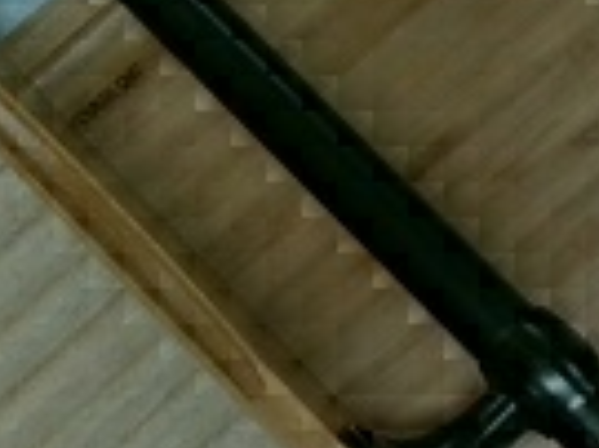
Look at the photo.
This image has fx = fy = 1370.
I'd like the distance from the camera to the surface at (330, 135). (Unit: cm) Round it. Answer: Maybe 39 cm.
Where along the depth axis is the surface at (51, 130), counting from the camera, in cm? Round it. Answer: Estimated at 39 cm.
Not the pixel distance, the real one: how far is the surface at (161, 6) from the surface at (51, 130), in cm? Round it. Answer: About 5 cm.
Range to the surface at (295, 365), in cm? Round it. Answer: I'd say 41 cm.
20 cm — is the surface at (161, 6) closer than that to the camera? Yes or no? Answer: no
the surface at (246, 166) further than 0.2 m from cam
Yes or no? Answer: yes
